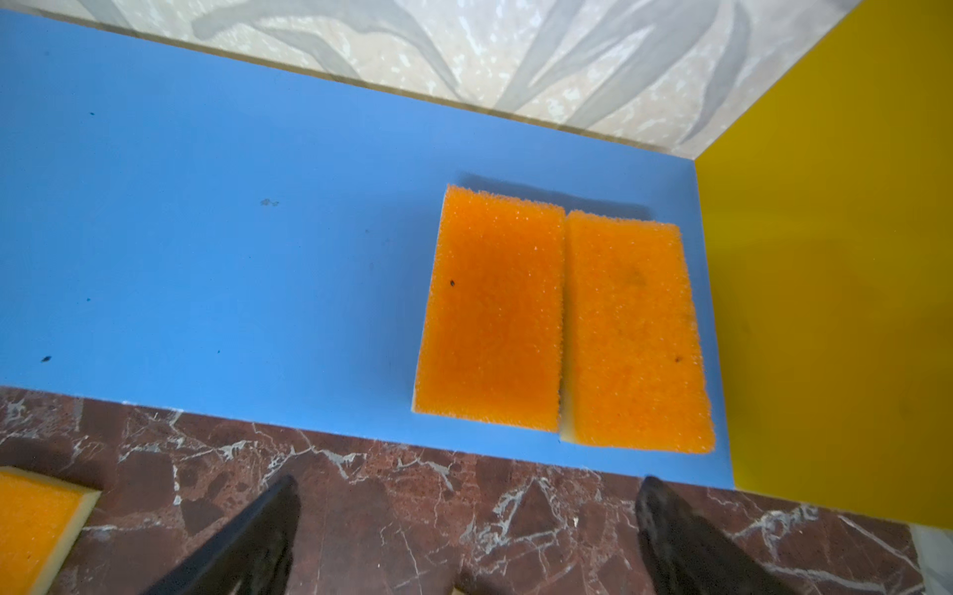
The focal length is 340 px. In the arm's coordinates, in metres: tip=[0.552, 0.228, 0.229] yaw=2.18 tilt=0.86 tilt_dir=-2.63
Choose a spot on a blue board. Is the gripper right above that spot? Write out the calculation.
Blue board: at (206, 232)
Where the gripper would land: (439, 462)
Offset right in the image ≈ -0.136 m
Offset up in the image ≈ 0.111 m
Image right, in the arm's axes = (cos(yaw), sin(yaw)) = (cos(2.18), sin(2.18)) = (-0.572, 0.820)
Image up, in the arm's axes = (-sin(yaw), cos(yaw)) = (-0.820, -0.572)
Move = offset right · image right + offset up · image up = -0.136 · (-0.572, 0.820) + 0.111 · (-0.820, -0.572) = (-0.013, -0.175) m
Target = tip + move = (0.552, 0.228) + (-0.013, -0.175) = (0.539, 0.053) m
Length of the move = √((-0.013)² + (-0.175)²) = 0.175 m
Lined up (within 0.02 m)? 0.175 ≥ 0.02, so no
